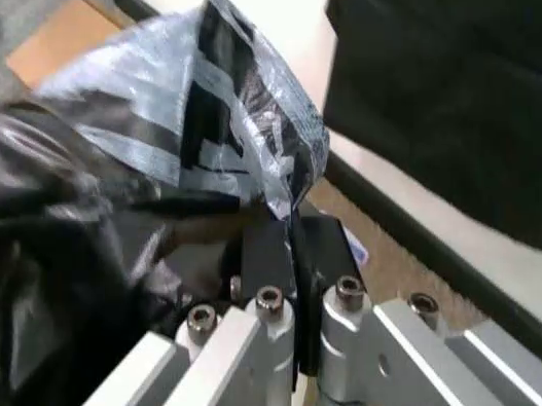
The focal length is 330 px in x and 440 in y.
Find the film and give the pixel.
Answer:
(232, 133)

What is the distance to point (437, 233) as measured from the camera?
48.8 centimetres

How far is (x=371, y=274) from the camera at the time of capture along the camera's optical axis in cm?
52.2

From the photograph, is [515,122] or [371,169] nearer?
[515,122]

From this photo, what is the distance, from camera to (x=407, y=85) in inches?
11.54

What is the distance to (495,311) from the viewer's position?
0.479 metres

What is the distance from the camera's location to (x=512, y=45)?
0.230 meters

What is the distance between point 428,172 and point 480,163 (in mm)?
44

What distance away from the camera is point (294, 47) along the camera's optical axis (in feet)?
1.561

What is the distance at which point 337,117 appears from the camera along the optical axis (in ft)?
1.131

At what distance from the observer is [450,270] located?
0.496 metres

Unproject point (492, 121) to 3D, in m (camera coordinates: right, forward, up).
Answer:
(0.168, 0.264, 0.046)

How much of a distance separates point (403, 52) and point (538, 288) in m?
0.305

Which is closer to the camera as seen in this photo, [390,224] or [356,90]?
[356,90]

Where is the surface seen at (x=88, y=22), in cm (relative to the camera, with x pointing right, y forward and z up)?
(-37.2, 65.5, 27.7)

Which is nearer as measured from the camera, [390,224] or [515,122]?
[515,122]

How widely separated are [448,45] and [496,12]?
0.034 metres

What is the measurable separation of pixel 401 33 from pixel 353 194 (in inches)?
11.76
